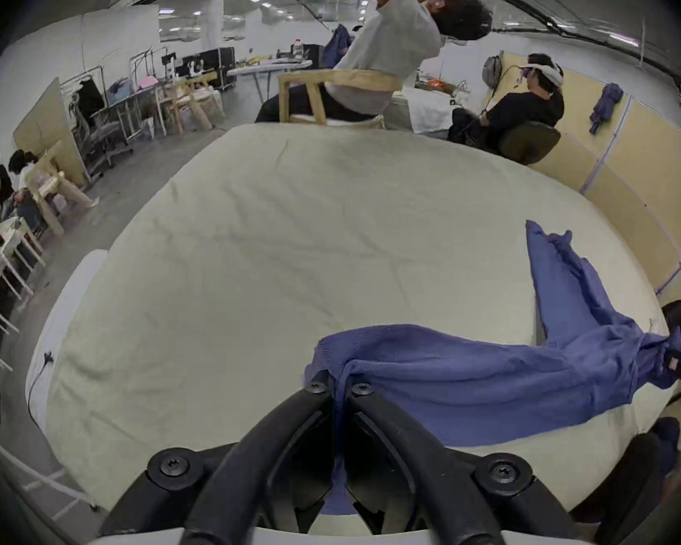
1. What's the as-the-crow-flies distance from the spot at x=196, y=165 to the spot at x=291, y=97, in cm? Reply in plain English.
roughly 66.7cm
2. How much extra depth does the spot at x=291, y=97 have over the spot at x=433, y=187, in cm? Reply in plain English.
37.3cm more distance.
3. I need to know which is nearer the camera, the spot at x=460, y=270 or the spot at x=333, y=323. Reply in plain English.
The spot at x=333, y=323, by the look of it.
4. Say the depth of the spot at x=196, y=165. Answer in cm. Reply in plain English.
53.9cm.
